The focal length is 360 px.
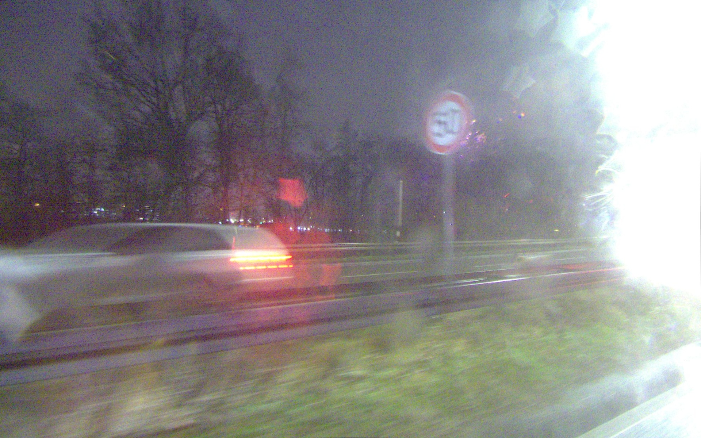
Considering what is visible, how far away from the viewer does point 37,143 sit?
2278 cm

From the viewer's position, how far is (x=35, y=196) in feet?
76.9

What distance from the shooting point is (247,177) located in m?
20.6

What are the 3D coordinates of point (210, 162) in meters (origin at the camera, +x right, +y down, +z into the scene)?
(-9.75, -3.89, 24.49)

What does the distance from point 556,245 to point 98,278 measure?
1086 inches

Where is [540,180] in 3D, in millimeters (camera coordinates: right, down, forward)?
(16109, -3391, 30870)

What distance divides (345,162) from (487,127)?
140ft

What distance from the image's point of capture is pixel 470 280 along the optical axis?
4462mm

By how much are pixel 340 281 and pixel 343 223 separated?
31.0 feet

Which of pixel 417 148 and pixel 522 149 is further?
pixel 522 149

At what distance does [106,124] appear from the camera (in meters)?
20.4

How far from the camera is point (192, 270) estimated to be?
5.48m

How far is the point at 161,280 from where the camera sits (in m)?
5.25

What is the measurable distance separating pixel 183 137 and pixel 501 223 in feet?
85.6

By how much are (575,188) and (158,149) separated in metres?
33.8

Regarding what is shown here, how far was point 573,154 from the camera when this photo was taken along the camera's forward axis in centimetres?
3021

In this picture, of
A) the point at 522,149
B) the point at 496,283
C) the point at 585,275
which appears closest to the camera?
the point at 496,283

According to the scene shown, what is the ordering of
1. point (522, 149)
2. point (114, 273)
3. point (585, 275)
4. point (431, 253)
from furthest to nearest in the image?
1. point (522, 149)
2. point (431, 253)
3. point (585, 275)
4. point (114, 273)

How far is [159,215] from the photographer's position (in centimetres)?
2725

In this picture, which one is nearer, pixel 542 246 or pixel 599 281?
pixel 599 281

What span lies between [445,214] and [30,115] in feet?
93.4

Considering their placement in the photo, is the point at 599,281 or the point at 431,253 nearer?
the point at 599,281

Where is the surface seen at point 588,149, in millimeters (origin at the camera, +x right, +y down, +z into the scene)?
(28948, -8548, 44258)
